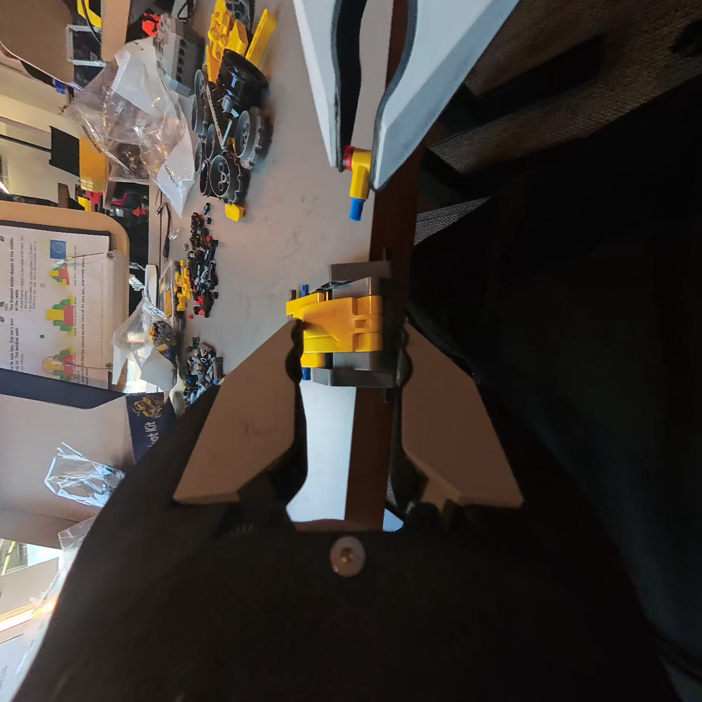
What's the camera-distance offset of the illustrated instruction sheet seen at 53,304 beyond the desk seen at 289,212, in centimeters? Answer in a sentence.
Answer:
The depth of the illustrated instruction sheet seen at 53,304 exceeds that of the desk seen at 289,212 by 30.9 centimetres.
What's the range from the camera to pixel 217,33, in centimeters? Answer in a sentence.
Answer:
The picture puts pixel 217,33 at a depth of 24.7 centimetres.
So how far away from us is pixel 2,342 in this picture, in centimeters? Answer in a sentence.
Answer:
Pixel 2,342 lies at roughly 49.3 centimetres from the camera.
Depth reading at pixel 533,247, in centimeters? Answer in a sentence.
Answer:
Judging by eye, pixel 533,247 is 17.4 centimetres from the camera.
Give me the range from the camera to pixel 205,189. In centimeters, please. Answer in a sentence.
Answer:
Pixel 205,189 is at a depth of 28.4 centimetres.
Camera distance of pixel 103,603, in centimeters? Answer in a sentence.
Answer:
The camera's distance to pixel 103,603 comes out to 4.7 centimetres.
